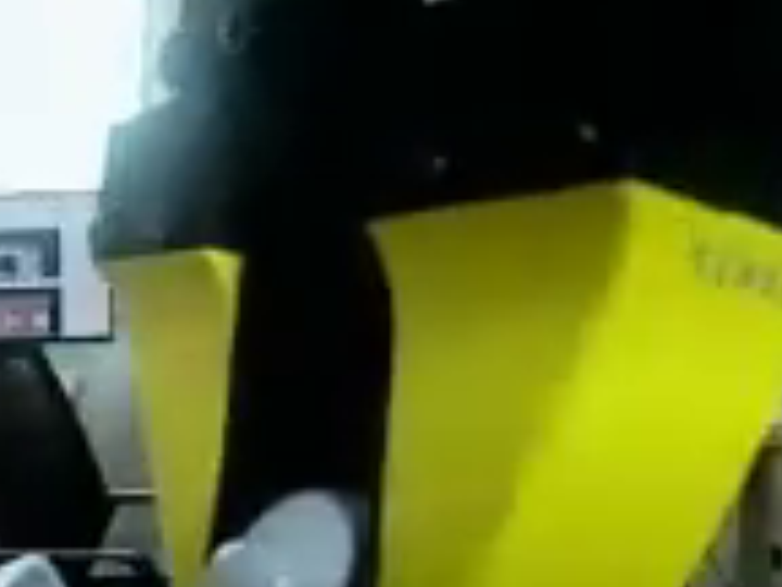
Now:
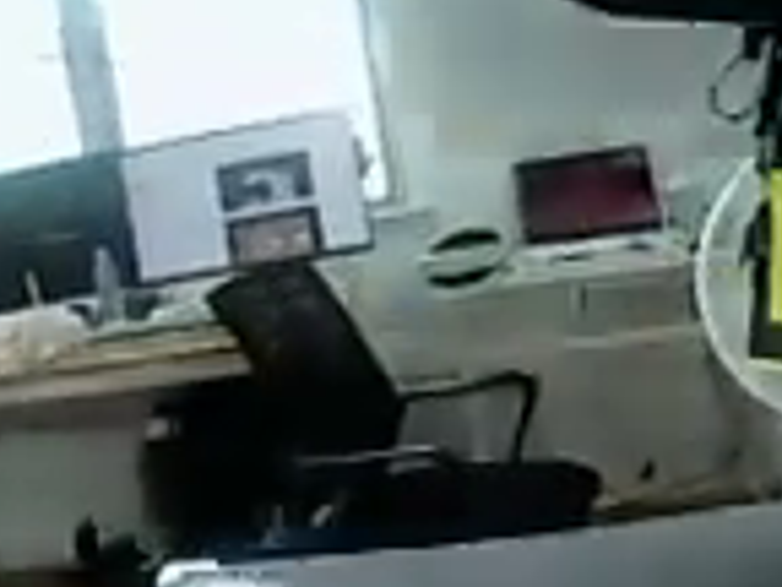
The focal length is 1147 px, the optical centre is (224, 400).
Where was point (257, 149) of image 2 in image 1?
[10, 221]
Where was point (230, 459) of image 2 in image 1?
out of view
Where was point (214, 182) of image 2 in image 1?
out of view
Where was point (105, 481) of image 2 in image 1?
out of view
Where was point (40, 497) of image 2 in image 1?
out of view
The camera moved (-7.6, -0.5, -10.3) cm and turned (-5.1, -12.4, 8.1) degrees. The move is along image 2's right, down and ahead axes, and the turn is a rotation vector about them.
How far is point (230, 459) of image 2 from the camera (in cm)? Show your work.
Match in image 1: out of view, so can't triangulate
Depth by eye: about 233.8 cm
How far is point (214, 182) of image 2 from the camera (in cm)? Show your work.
Match in image 1: out of view, so can't triangulate
Depth by eye: about 270.9 cm
